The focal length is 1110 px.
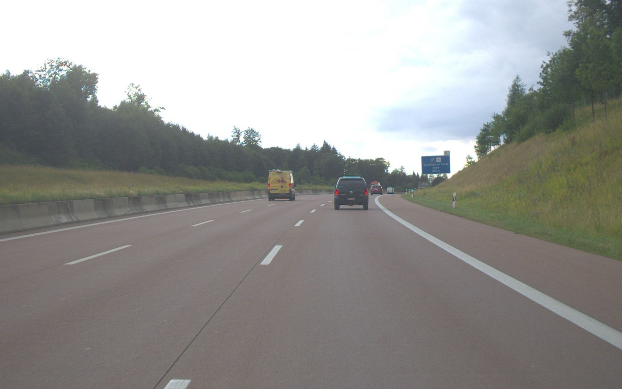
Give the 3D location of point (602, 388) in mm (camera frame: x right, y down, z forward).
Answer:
(2178, 1462, 8243)

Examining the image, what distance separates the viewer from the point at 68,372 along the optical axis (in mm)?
8787

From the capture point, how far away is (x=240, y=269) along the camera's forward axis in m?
18.7

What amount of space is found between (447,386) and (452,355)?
61.0 inches

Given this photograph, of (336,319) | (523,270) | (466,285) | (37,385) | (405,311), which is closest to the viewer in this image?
(37,385)

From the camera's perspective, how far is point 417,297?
1445 cm

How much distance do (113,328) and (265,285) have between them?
15.3 feet

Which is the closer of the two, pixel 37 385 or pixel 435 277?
pixel 37 385

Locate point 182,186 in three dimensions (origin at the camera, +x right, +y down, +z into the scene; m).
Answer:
(-7.97, -0.27, 69.78)

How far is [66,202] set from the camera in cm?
3845

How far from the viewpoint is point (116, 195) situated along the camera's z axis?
47.3 metres

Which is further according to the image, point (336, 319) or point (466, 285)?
point (466, 285)

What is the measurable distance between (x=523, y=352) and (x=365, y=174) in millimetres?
50613

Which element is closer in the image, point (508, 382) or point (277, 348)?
point (508, 382)

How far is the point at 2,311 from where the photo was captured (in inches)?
506

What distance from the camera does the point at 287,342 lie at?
10.4 meters

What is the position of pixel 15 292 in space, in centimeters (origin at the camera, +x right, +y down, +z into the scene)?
(-393, 136, 1487)

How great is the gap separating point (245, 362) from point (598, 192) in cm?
3511

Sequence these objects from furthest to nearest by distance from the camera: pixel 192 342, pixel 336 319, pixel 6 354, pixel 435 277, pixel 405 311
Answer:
pixel 435 277 → pixel 405 311 → pixel 336 319 → pixel 192 342 → pixel 6 354

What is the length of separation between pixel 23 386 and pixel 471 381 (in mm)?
3360

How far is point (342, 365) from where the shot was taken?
360 inches

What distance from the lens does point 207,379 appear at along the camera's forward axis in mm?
8480

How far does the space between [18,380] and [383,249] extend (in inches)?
646
